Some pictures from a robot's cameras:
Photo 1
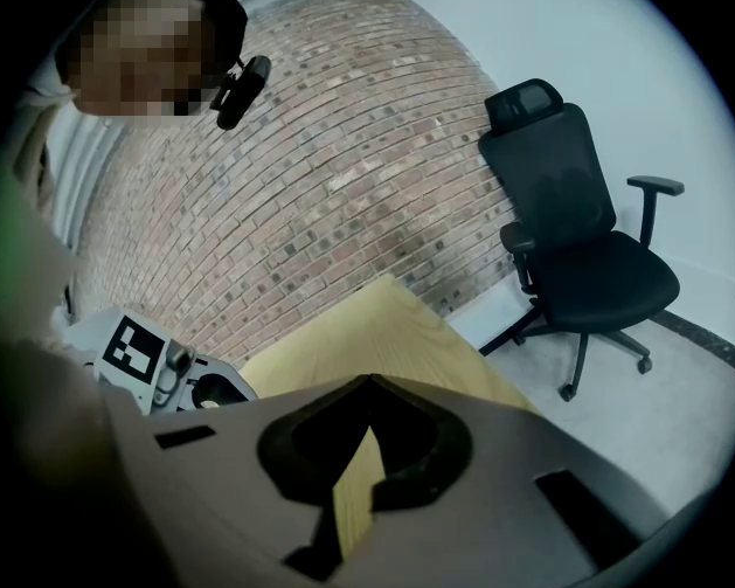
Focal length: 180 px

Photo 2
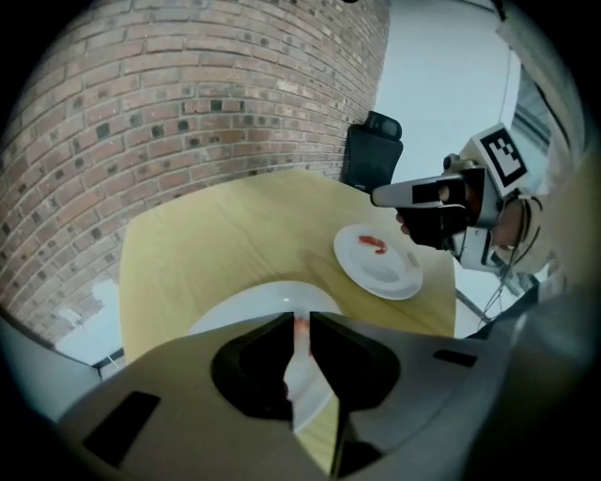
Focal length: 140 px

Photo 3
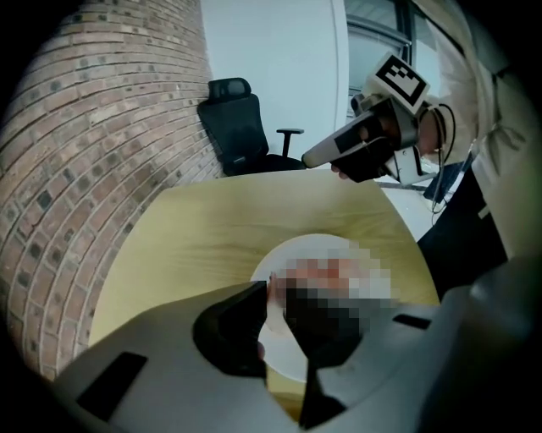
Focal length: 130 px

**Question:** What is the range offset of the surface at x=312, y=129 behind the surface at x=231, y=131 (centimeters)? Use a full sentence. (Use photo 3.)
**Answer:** The distance from the camera to the surface at x=312, y=129 exceeds that to the surface at x=231, y=131 by 20.9 cm.

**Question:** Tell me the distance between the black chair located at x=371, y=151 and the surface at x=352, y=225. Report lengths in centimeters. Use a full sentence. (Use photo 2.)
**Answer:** Between the black chair located at x=371, y=151 and the surface at x=352, y=225, the distance is 107.1 cm.

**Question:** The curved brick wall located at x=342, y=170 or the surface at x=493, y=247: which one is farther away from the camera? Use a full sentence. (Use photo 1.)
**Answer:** Between the curved brick wall located at x=342, y=170 and the surface at x=493, y=247, the more distant from the lens is the surface at x=493, y=247.

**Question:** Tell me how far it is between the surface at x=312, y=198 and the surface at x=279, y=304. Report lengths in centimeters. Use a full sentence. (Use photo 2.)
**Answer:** The estimated distance from the surface at x=279, y=304 to the surface at x=312, y=198 is 27.4 cm.

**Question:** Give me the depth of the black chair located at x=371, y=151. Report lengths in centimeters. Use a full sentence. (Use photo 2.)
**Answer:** The depth of the black chair located at x=371, y=151 is 94.2 cm.

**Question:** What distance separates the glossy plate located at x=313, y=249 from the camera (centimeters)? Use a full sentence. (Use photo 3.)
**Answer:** The distance between the camera and the glossy plate located at x=313, y=249 comes out to 15.1 cm.

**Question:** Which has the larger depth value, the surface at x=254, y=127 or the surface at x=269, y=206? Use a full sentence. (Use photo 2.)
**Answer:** Ranking the surface at x=254, y=127 and the surface at x=269, y=206 by depth, the farther comes out as the surface at x=254, y=127.

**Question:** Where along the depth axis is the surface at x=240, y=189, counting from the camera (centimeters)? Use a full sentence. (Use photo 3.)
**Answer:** The depth at the surface at x=240, y=189 is 27.2 cm.

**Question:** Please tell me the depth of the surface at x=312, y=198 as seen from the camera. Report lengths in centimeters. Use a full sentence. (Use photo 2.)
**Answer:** The surface at x=312, y=198 appears at a camera distance of 34.5 cm.

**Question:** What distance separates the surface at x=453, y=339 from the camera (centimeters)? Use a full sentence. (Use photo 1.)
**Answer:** Looking through the camera, the surface at x=453, y=339 is about 16.9 cm away.

